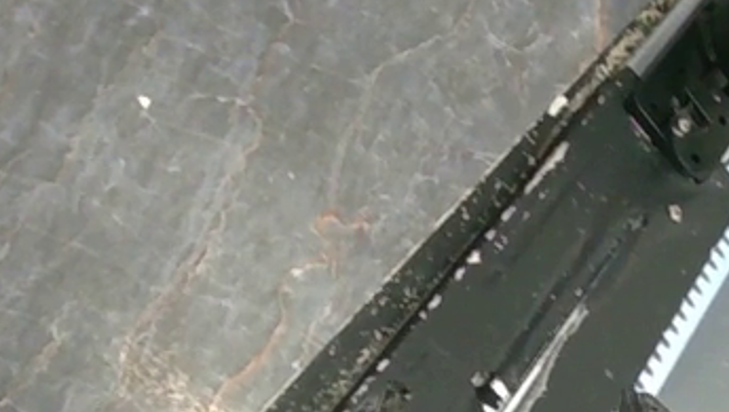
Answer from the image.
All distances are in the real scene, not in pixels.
the spot at pixel (x=275, y=332) / the spot at pixel (x=423, y=167) distance: 11.3 cm
the spot at pixel (x=423, y=167) camera distance: 45.1 cm
camera-to-spot at pixel (x=497, y=332) distance: 43.7 cm
the spot at pixel (x=148, y=87) vs the spot at pixel (x=706, y=296) nearer: the spot at pixel (x=148, y=87)
estimated 3D distance, the spot at pixel (x=328, y=208) to the spot at pixel (x=706, y=296): 23.2 cm
